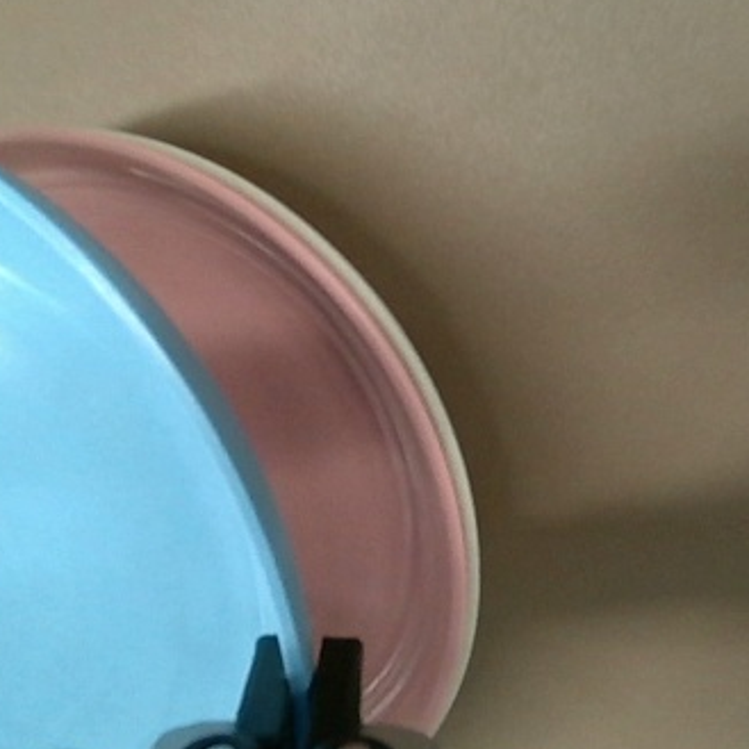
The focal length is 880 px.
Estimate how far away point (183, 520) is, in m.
0.161
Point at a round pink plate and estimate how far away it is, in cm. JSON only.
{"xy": [358, 472], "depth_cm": 21.8}
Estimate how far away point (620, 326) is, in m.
0.199
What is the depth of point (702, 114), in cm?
18.1
